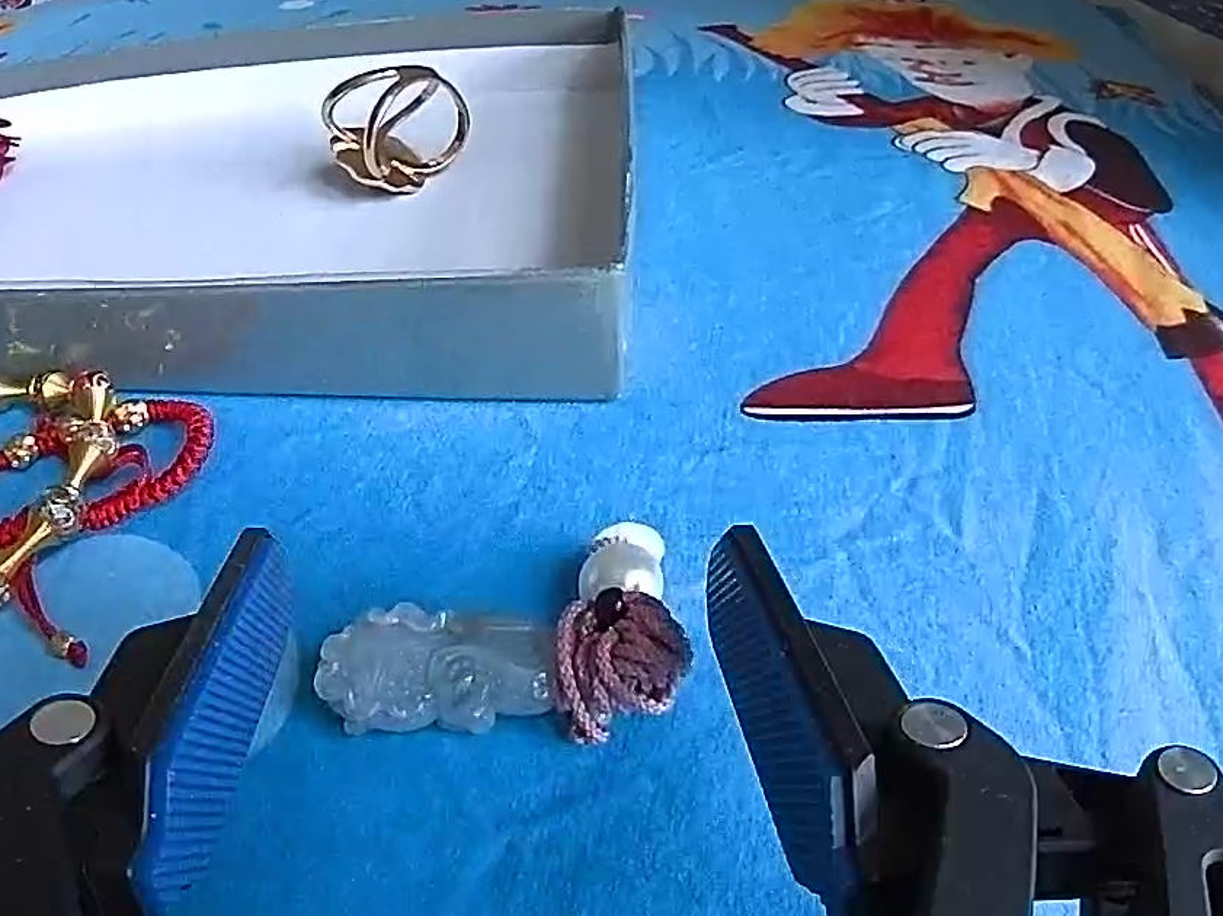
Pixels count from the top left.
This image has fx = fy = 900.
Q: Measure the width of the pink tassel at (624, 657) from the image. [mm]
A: 21 mm
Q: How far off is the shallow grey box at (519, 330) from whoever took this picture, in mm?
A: 176 mm
